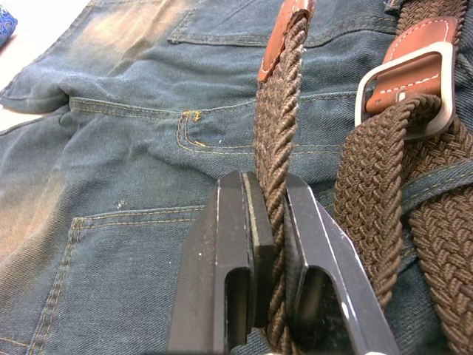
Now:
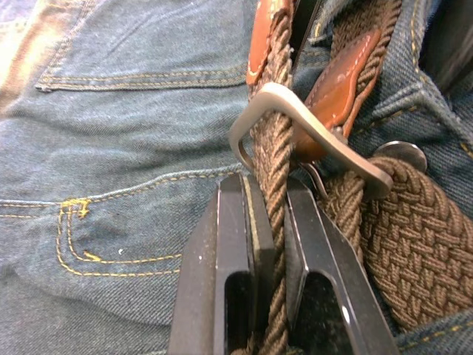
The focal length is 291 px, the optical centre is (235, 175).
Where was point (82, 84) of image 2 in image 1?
[202, 40]
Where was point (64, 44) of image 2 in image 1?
[191, 12]
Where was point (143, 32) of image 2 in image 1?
[252, 8]
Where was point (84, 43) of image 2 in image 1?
[206, 12]
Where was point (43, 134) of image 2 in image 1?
[167, 72]
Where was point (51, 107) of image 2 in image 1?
[178, 53]
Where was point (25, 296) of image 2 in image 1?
[148, 166]
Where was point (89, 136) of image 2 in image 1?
[204, 74]
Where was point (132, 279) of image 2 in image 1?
[227, 156]
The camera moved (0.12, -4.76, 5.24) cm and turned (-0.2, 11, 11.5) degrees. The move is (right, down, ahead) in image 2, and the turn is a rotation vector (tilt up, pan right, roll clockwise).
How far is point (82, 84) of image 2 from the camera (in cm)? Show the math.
Same point in image 1: (202, 40)
Lens distortion: small
Without the rotation = (202, 40) rotated by (0.2, -11, -11.5) degrees = (115, 47)
Shift in y = 47 − 84 = -37 px
Pixels from centre = 47 − 175 = -128 px
Depth = (focal length × move down − pixels from centre × move ahead) / shift = (291 × (-4.76) − (-128) × 5.24) / (-37) = (-1385.16 − (-670.72)) / (-37) = -714.44 / (-37) = 19.3 cm
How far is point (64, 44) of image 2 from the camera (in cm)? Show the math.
Same point in image 1: (191, 12)
Lens distortion: small
Without the rotation = (191, 12) rotated by (0.2, -11, -11.5) degrees = (97, 19)
Shift in x = 97 − 64 = 33 px
Pixels from centre = 97 − 235 = -138 px
Depth = (focal length × move right − pixels from centre × move ahead) / shift = (291 × 0.12 − (-138) × 5.24) / 33 = (34.92 − (-723.12)) / 33 = 758.04 / 33 = 23.0 cm
